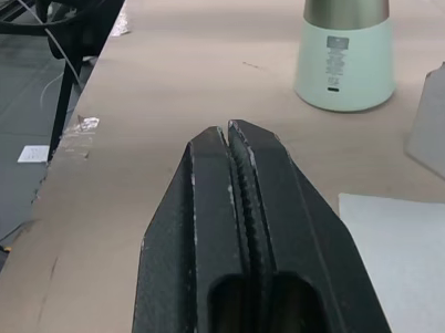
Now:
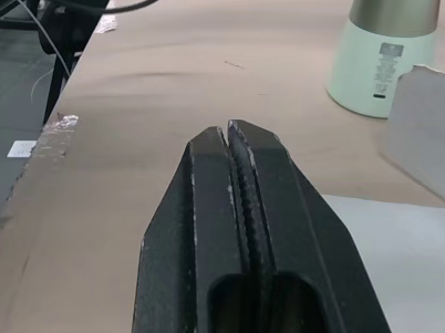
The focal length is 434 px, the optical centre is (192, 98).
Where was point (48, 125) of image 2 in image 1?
[68, 128]
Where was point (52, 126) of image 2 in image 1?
[73, 129]
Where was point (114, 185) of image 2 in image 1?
[139, 187]
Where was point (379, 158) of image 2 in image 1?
[405, 157]
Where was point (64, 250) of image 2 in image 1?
[92, 253]
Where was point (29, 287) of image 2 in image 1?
[58, 290]
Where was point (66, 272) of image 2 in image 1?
[96, 275]
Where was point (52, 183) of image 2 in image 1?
[76, 185]
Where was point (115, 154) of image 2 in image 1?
[138, 156]
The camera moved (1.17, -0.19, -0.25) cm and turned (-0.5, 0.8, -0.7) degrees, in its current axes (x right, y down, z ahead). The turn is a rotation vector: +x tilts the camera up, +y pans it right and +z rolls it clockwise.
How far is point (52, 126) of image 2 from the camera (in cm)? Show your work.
Same point in image 1: (73, 129)
Lens distortion: small
With the camera's turn undone = (73, 129) rotated by (0.5, -0.8, 0.7) degrees = (66, 124)
Disparity in x = 66 - 52 = 14 px
Pixels from centre = 66 - 192 = -126 px
Depth = (focal length * move right - pixels from centre * move ahead) / disparity = (434 * 1.17 - (-126) * (-0.25)) / 14 = (507.78 - 31.5) / 14 = 476.28 / 14 = 34.0 cm
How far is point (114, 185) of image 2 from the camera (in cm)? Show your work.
Same point in image 1: (139, 187)
Lens distortion: small
With the camera's turn undone = (139, 187) rotated by (0.5, -0.8, 0.7) degrees = (132, 183)
Disparity in x = 132 - 114 = 18 px
Pixels from centre = 132 - 192 = -60 px
Depth = (focal length * move right - pixels from centre * move ahead) / disparity = (434 * 1.17 - (-60) * (-0.25)) / 18 = (507.78 - 15) / 18 = 492.78 / 18 = 27.4 cm
